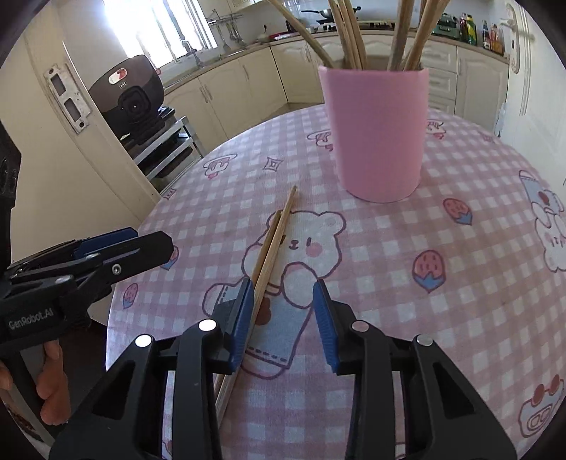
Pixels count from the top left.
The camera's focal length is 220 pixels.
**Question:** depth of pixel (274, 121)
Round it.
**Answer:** It's roughly 0.32 metres from the lens.

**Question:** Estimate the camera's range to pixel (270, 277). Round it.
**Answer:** 0.16 metres, roughly.

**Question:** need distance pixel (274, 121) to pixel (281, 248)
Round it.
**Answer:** I get 0.24 metres.

